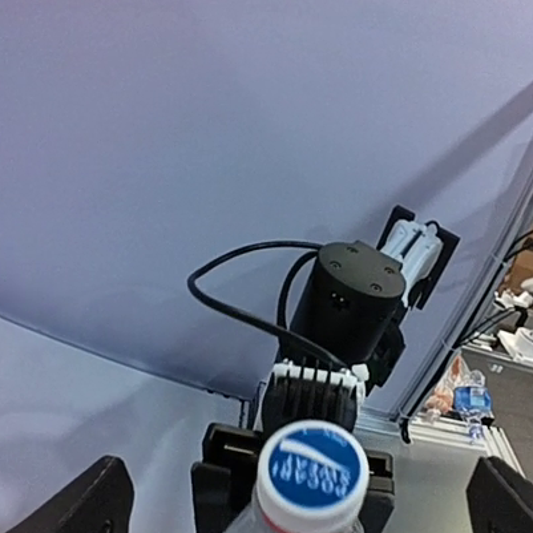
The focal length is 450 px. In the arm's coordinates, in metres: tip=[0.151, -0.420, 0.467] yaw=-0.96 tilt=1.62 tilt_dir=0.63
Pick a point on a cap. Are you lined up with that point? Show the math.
Cap: at (311, 465)
Going straight down, the gripper lands at: (280, 516)
Gap right in the image ≈ 0.006 m
Gap up in the image ≈ 0.013 m
Image right, in the arm's axes = (cos(yaw), sin(yaw)) = (cos(-0.96), sin(-0.96)) = (0.574, -0.819)
Image up, in the arm's axes = (-sin(yaw), cos(yaw)) = (0.819, 0.574)
Move = gap right × image right + gap up × image up = 0.006 × (0.574, -0.819) + 0.013 × (0.819, 0.574) = (0.014, 0.003) m
Target = tip + move = (0.151, -0.420) + (0.014, 0.003) = (0.165, -0.417) m
Length of the move = √(0.014² + 0.003²) = 0.014 m
Lined up (within 0.02 m)? 0.014 < 0.02, so yes
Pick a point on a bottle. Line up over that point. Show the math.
Bottle: at (299, 532)
Going straight down, the gripper lands at: (280, 516)
Gap right in the image ≈ 0.009 m
Gap up in the image ≈ 0.002 m
Image right, in the arm's axes = (cos(yaw), sin(yaw)) = (cos(-0.96), sin(-0.96)) = (0.574, -0.819)
Image up, in the arm's axes = (-sin(yaw), cos(yaw)) = (0.819, 0.574)
Move = gap right × image right + gap up × image up = 0.009 × (0.574, -0.819) + 0.002 × (0.819, 0.574) = (0.007, -0.006) m
Target = tip + move = (0.151, -0.420) + (0.007, -0.006) = (0.158, -0.426) m
Length of the move = √(0.007² + (-0.006)²) = 0.009 m
Lined up to begin with (within 0.02 m)? 0.009 < 0.02, so yes
